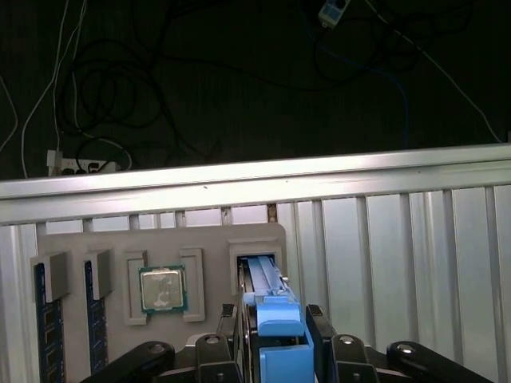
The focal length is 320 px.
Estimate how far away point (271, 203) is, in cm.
27.7
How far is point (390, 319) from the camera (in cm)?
28.1
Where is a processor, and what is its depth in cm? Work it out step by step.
Position in the image: (164, 288)
Edge pixels: (140, 291), (184, 287)
Size in the image = √((184 − 140)² + (291 − 287)²) = 44 px
True size ≈ 3.5 cm
Distance from the camera = focal length × true size ÷ size in the image = 320 × 3.5 ÷ 44 = 25.5 cm
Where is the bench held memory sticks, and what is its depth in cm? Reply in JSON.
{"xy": [41, 336], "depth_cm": 23.5}
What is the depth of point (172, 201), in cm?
27.3
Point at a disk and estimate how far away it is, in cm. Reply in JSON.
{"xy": [267, 286], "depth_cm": 15.7}
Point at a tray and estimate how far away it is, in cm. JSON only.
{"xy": [111, 243], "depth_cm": 26.1}
